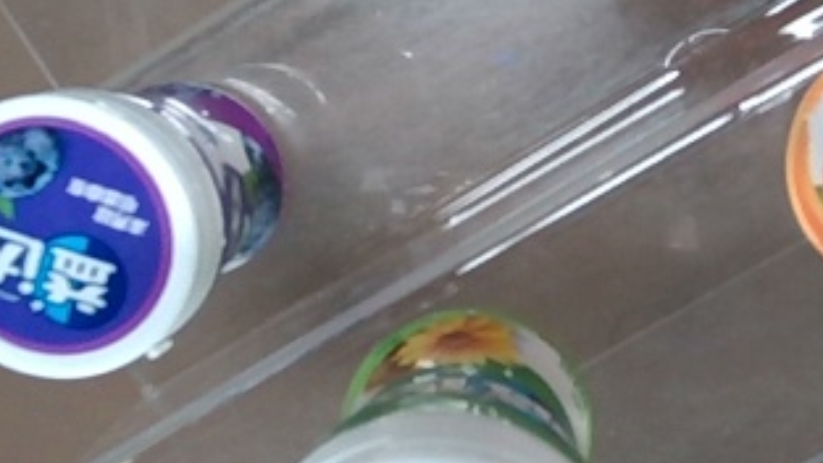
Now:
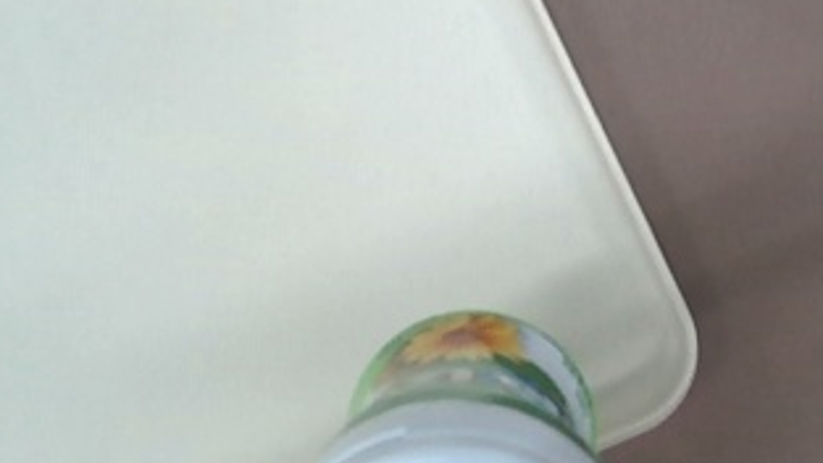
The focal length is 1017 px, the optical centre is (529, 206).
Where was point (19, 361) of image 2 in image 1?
out of view
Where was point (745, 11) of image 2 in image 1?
out of view
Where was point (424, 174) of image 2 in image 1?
out of view
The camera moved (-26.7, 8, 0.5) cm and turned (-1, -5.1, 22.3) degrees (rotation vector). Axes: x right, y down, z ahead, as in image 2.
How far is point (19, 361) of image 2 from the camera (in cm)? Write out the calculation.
In image 1: out of view, so can't triangulate
Depth ≈ 39.5 cm
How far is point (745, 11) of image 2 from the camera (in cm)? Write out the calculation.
In image 1: out of view, so can't triangulate
Depth ≈ 36.3 cm
